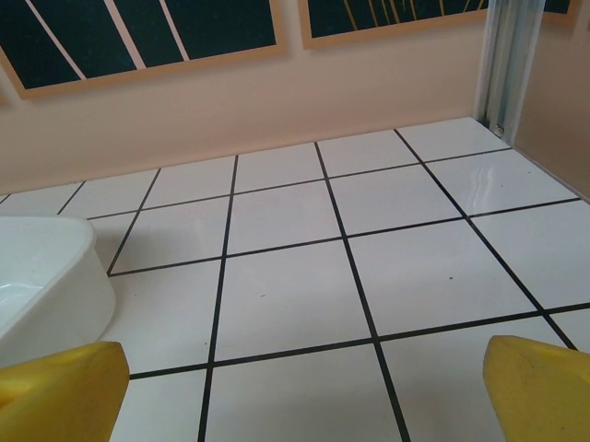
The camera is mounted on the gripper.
[request] Find a white tray. Give the pixel, then the depth in m. If it isn't there, say can't see it.
[reply] (46,267), 0.286 m
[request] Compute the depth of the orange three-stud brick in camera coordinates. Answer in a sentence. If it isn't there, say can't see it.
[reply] can't see it
